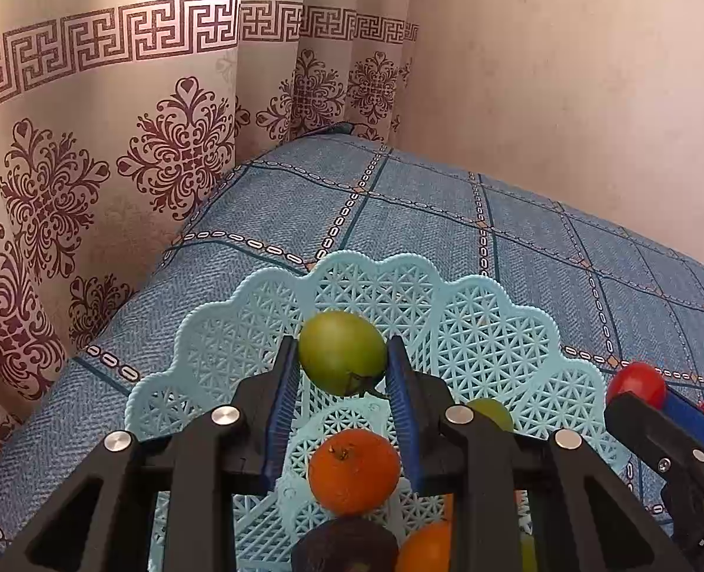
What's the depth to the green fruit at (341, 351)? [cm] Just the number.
11.0

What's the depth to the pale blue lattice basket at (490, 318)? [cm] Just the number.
19.3

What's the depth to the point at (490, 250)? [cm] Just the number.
30.6

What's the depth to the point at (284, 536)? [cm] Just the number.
12.9

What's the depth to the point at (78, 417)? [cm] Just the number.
13.9

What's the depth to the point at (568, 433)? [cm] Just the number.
7.0

